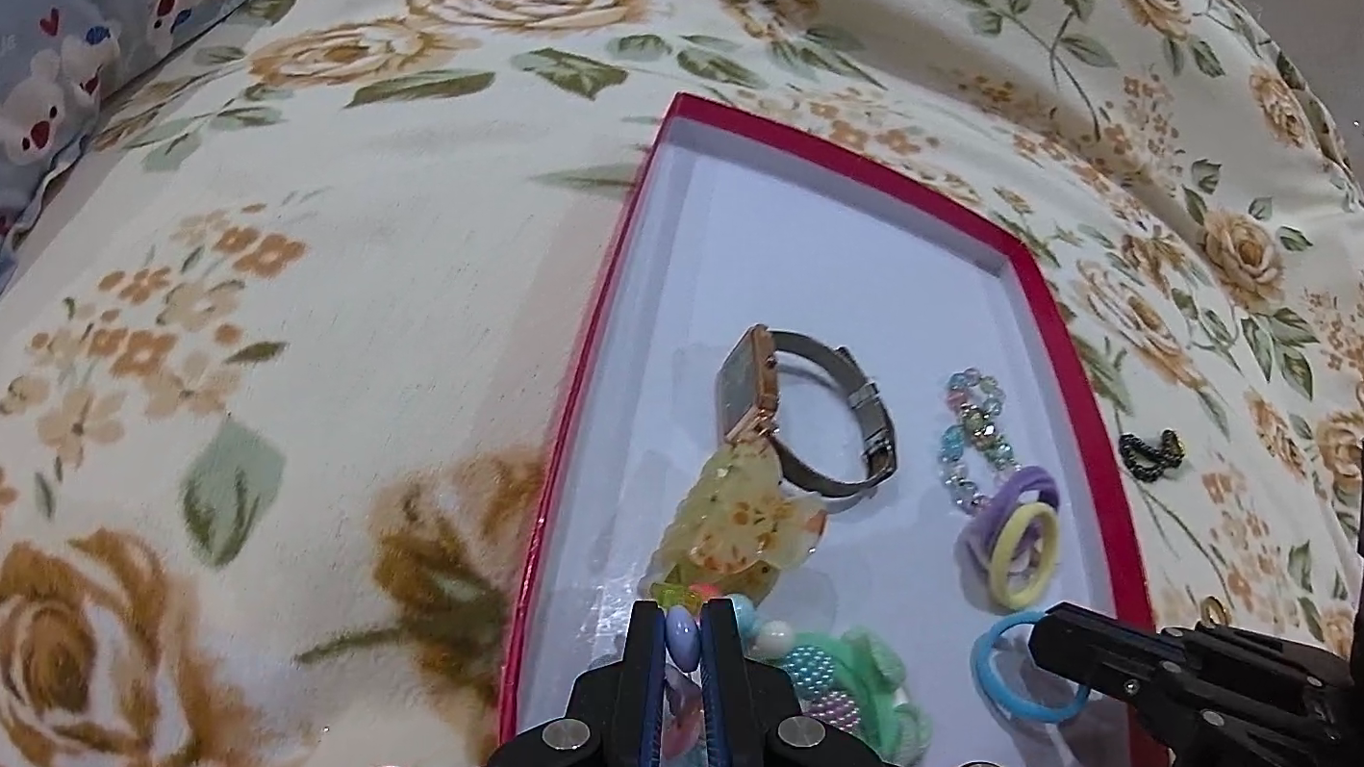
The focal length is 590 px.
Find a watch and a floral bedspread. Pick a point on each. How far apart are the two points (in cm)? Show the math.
Watch: pixel (748, 375), depth ≈ 17.3 cm
Floral bedspread: pixel (219, 497), depth ≈ 14.6 cm
Gap across the image ≈ 17.1 cm
Depth gap = 17.3 - 14.6 = 2.7 cm
Straight-line distance = √(gap across the image² + depth gap²) = √(17.1² + 2.7²) = 17.3 cm
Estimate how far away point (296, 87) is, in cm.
26.0
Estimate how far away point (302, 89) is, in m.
0.26
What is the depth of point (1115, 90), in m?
0.40
